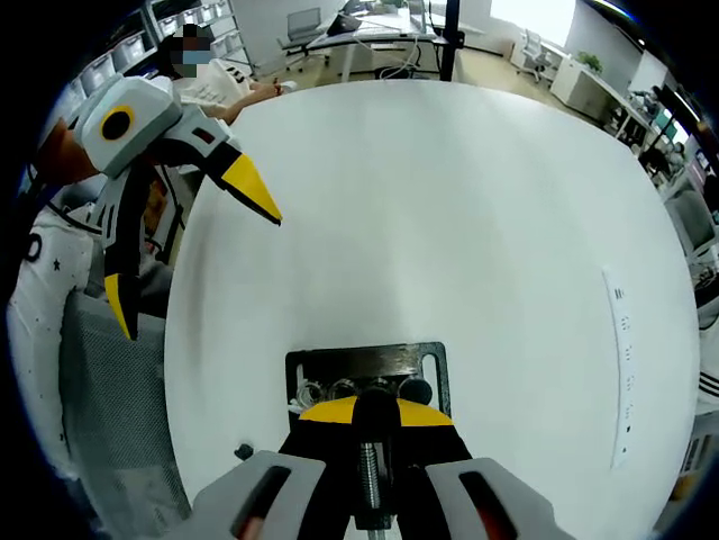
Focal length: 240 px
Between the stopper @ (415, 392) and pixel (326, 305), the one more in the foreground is the stopper @ (415, 392).
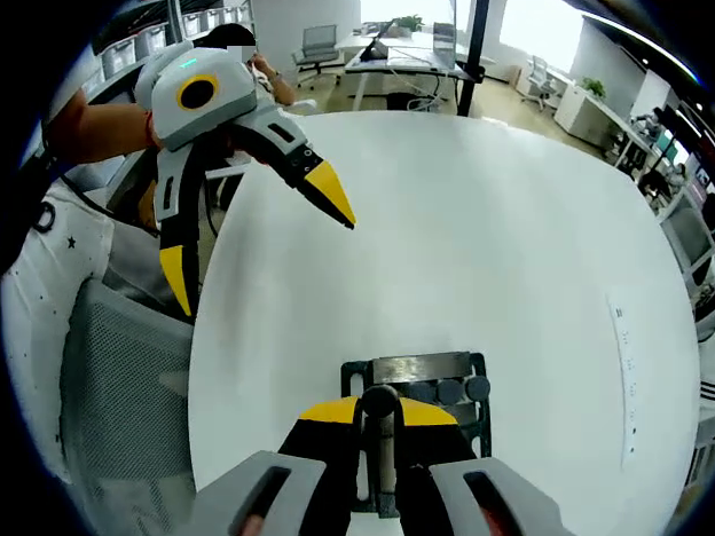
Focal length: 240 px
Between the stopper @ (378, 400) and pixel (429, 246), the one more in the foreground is the stopper @ (378, 400).
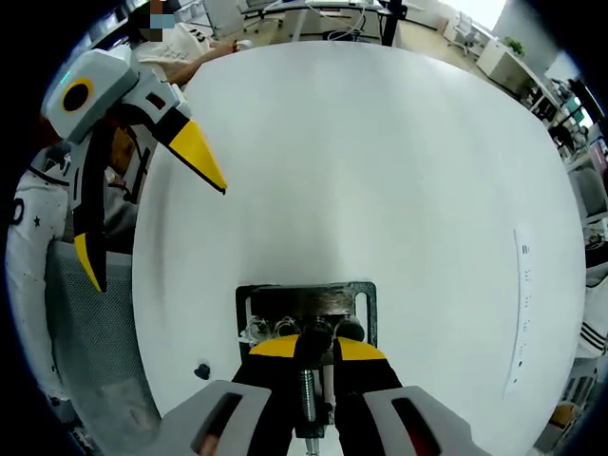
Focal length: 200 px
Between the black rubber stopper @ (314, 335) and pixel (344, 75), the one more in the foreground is the black rubber stopper @ (314, 335).
